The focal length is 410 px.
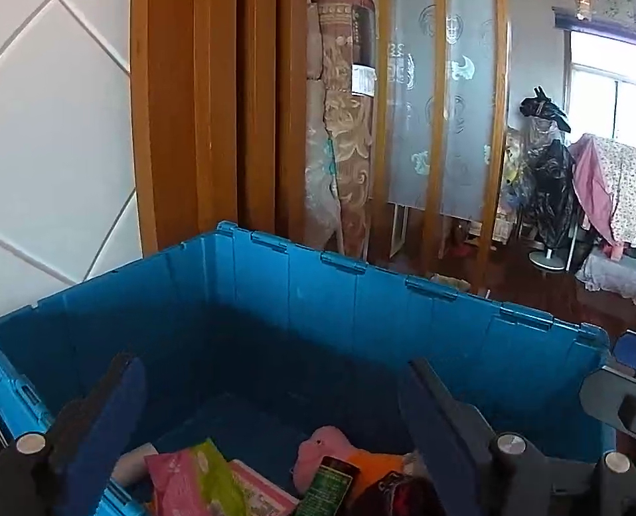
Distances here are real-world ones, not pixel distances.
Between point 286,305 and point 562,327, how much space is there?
14.38 inches

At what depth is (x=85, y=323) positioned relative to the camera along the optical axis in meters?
0.43

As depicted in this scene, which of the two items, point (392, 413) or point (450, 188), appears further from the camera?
point (450, 188)

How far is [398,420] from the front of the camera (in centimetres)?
51.9

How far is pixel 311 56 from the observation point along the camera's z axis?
1.08 meters

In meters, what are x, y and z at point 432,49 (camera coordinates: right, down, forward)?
(0.424, -0.728, 1.269)

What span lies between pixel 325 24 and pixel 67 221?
908 mm

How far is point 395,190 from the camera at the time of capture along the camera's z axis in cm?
153.1

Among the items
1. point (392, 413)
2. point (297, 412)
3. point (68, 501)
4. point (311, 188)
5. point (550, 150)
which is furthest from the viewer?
point (550, 150)

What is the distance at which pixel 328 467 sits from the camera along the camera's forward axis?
44.3 cm

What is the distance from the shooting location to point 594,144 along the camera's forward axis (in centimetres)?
275.0

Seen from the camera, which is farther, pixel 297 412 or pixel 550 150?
pixel 550 150

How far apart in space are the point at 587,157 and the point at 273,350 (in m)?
3.34

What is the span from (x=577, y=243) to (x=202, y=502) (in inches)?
146.12

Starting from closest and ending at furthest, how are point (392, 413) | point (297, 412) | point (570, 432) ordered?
point (570, 432) → point (392, 413) → point (297, 412)

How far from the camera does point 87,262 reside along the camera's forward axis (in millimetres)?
743

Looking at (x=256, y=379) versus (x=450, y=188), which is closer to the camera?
(x=256, y=379)

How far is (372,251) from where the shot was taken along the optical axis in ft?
5.25

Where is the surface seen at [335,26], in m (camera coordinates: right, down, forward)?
(0.070, -0.687, 1.075)

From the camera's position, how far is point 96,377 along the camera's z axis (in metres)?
0.46

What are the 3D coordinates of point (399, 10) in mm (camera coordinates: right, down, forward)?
(323, -896, 1274)

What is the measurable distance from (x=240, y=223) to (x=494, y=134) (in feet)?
2.90

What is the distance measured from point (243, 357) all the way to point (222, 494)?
25.2 centimetres
